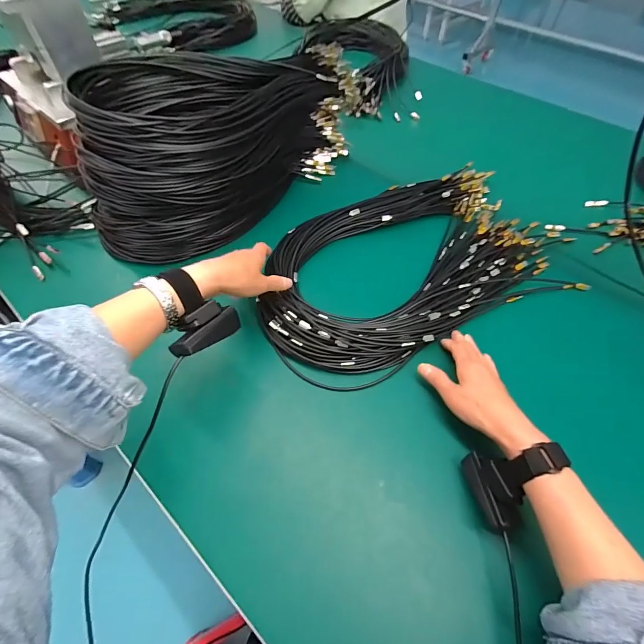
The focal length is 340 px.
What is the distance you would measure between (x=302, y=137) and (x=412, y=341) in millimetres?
445

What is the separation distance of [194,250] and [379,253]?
31.9 cm

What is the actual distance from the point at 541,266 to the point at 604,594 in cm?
45.6

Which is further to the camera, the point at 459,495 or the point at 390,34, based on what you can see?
the point at 390,34

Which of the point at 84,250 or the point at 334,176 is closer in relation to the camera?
the point at 84,250

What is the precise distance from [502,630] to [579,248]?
57.0 centimetres

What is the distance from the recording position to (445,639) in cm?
30.5

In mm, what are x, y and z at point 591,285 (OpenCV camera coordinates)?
(423, -57, 533)

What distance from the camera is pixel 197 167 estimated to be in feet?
1.57

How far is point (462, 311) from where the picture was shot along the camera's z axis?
47.1 centimetres

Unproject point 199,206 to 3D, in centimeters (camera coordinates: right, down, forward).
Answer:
(-18.4, -17.2, 51.0)

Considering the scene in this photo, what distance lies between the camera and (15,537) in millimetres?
186

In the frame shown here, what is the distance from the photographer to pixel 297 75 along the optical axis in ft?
1.85

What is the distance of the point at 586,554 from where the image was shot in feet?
0.84

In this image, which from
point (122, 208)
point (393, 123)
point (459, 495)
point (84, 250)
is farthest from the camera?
point (393, 123)

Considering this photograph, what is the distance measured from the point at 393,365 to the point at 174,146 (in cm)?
40.8

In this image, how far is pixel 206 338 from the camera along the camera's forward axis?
327 mm

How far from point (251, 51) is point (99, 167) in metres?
0.89

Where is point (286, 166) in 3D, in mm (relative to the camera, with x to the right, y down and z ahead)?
(-65, -285, 624)

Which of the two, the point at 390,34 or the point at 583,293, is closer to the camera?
the point at 583,293

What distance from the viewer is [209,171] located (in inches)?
19.25

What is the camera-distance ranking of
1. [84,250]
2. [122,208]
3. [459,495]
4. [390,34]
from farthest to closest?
[390,34] > [84,250] > [122,208] > [459,495]

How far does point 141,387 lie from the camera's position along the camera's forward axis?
299mm
